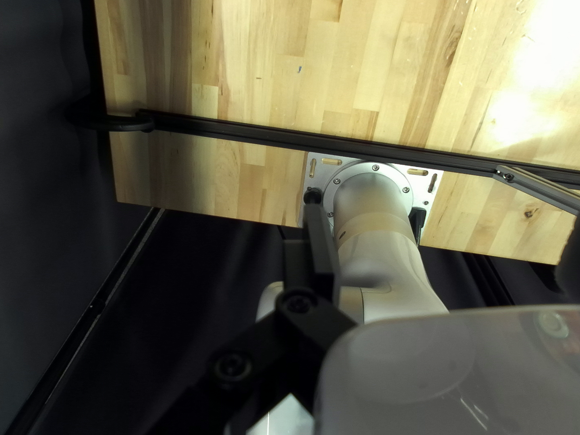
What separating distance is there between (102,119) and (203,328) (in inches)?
16.44

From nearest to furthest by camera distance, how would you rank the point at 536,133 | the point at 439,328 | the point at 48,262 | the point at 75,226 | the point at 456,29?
the point at 439,328 → the point at 456,29 → the point at 536,133 → the point at 48,262 → the point at 75,226

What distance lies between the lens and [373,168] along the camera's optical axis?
0.58m

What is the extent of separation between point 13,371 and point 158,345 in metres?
0.23

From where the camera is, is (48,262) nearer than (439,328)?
No

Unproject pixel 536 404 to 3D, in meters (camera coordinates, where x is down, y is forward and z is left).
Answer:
(0.027, 0.063, -0.036)

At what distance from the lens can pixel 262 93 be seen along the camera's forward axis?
0.56 meters

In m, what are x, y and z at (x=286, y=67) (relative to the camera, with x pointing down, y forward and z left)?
(-0.189, 0.540, 0.005)

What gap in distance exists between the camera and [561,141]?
56.8 centimetres

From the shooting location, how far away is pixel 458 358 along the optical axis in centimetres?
7.0

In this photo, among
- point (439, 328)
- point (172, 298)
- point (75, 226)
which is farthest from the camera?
point (172, 298)

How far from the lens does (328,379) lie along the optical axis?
0.236 feet

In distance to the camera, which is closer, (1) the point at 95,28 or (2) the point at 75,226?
(1) the point at 95,28

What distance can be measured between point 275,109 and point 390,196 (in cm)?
19.0

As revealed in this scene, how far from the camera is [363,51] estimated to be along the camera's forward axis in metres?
0.53

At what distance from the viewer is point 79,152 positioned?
2.160ft

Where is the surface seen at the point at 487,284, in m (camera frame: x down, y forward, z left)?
(0.134, 0.877, -0.397)

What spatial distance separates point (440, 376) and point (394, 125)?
21.11 inches

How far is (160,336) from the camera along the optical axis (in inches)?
29.79

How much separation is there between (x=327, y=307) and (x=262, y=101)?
0.50m

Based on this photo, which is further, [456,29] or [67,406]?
[67,406]

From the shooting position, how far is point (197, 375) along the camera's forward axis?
28.15 inches

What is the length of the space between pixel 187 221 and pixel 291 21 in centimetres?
56.6
